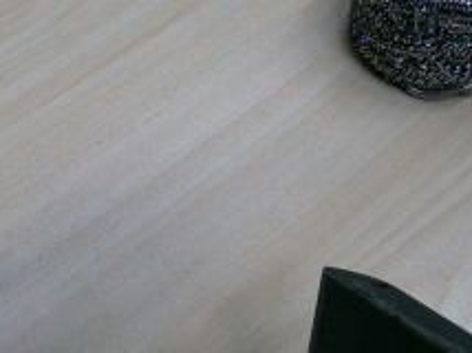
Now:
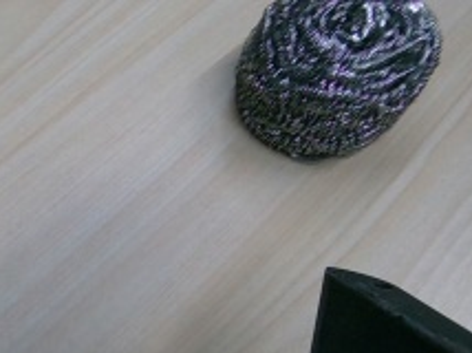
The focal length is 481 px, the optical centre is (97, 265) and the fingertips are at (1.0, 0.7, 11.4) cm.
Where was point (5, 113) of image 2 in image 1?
[95, 26]
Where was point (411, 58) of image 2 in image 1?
out of view
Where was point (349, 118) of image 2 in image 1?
out of view
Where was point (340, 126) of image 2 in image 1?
out of view
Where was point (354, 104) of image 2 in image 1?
out of view
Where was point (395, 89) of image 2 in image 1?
out of view
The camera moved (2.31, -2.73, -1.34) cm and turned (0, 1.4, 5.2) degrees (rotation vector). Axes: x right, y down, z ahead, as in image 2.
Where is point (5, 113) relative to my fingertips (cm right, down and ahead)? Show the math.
In image 1: (95, 26)
Lens distortion: small
Without the rotation = (95, 26) rotated by (0, -1.4, -5.2) degrees = (62, 27)
Shift in y = 27 - 113 = -86 px
Pixels from centre = 27 - 265 = -238 px
Depth = (focal length × move down - pixels from centre × move ahead) / shift = (481 × (-2.73) - (-238) × (-1.34)) / (-86) = (-1313.13 - 318.92) / (-86) = -1632.05 / (-86) = 19.0 cm
Right of the camera = (x - centre x) × depth / focal length = (5 - 97) × 19.0 / 481 = -3.6 cm
Down from the camera = (y - centre y) × depth / focal length = (113 - 265) × 19.0 / 481 = -6.0 cm
From the fingertips = (right, down, depth) - fingertips = (-3.6, -6.0, 19.0) - (1.0, 0.7, 11.4) = (-4.6, -6.7, 7.6) cm
Between the fingers? no
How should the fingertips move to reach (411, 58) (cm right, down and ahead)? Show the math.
In image 1: out of view, so can't triangulate
Depth ≈ 14.4 cm
Right of the camera = (x - centre x) × depth / focal length = (411 - 97) × 14.4 / 481 = 9.4 cm
Down from the camera = (y - centre y) × depth / focal length = (58 - 265) × 14.4 / 481 = -6.2 cm
From the fingertips = (right, down, depth) - fingertips = (9.4, -6.2, 14.4) - (1.0, 0.7, 11.4) = (8.4, -6.9, 3.0) cm
Between the fingers? no
